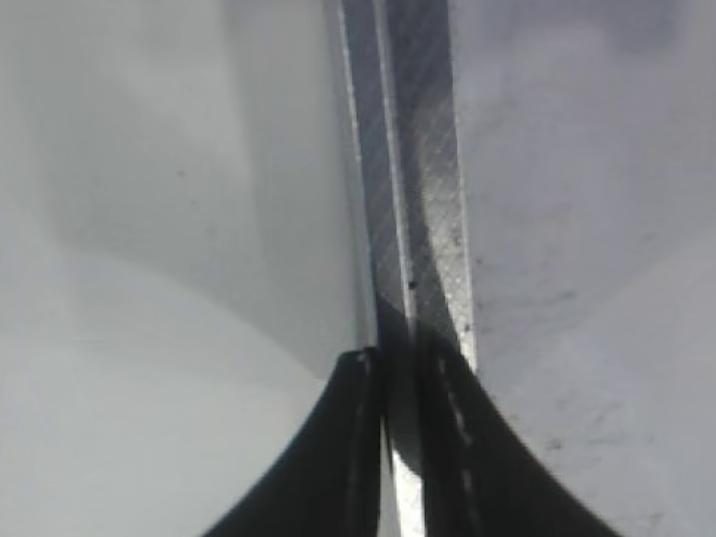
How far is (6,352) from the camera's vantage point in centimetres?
11.4

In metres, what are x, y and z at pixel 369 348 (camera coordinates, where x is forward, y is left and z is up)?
(0.118, -0.002, -0.013)

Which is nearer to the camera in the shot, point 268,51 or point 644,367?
point 268,51

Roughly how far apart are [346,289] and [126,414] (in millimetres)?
41

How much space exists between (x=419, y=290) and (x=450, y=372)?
13 mm

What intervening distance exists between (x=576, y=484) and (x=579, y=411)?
1.5cm

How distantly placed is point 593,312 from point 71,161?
83 millimetres

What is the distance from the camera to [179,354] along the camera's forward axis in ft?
0.39

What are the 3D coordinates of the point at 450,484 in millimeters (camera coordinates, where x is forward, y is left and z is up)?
(82, -10, -24)

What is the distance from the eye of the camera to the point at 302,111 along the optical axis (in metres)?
0.10

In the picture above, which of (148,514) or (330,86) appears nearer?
(330,86)

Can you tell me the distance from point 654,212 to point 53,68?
9.0 centimetres

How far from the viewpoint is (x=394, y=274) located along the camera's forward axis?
0.11 m

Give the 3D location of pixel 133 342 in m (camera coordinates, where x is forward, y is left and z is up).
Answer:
(0.116, 0.035, -0.011)

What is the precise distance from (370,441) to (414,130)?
0.141ft

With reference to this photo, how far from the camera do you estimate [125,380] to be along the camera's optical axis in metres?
0.12

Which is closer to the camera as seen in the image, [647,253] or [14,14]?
[14,14]

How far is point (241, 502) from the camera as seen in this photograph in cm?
7.8

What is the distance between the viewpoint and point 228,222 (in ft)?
0.36

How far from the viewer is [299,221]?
0.362ft

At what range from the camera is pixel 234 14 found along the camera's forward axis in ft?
0.32
